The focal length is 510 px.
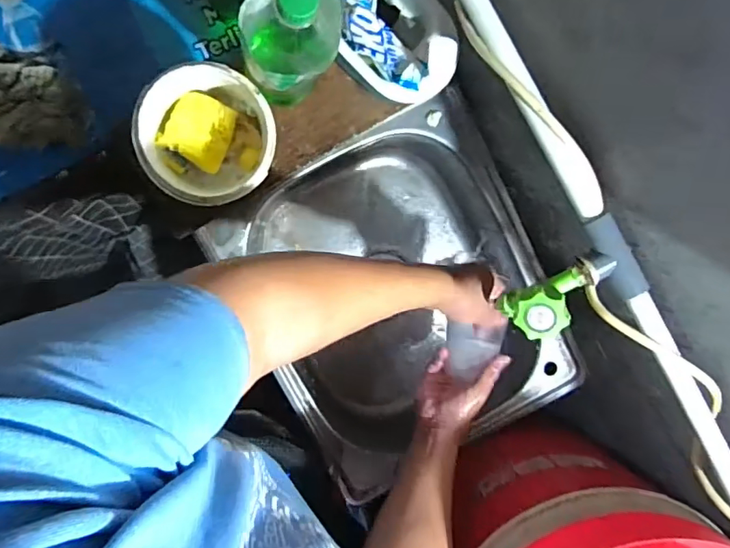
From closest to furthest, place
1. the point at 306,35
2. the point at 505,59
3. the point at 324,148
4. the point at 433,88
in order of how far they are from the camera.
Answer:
the point at 306,35 < the point at 505,59 < the point at 433,88 < the point at 324,148

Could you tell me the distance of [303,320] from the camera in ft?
1.263

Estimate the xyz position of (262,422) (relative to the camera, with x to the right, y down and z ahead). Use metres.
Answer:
(-0.134, 0.194, 0.660)

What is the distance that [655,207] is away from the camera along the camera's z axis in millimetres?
476

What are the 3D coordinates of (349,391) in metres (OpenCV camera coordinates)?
(-0.025, 0.188, 0.812)

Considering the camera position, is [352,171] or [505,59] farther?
[352,171]

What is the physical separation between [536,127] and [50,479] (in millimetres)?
475

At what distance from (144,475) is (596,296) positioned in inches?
17.92

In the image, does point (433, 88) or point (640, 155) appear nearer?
point (640, 155)

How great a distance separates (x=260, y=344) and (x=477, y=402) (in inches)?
14.60

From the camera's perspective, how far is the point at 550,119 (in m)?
0.484

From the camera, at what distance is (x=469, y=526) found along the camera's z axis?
1.913 ft

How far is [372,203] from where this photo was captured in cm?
82.0

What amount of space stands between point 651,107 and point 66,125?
584 mm

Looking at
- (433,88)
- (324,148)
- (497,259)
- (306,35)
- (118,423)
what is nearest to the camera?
(118,423)

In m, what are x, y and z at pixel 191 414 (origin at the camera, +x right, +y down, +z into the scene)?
(-0.084, 0.067, 0.243)

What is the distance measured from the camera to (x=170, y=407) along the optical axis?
0.227 m

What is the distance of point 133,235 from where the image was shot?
864 millimetres

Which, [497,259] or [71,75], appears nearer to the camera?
[71,75]

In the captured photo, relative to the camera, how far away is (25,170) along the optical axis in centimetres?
57.1

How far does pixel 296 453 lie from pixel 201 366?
0.396 m

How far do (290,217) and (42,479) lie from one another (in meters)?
0.651

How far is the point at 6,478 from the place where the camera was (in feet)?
0.465
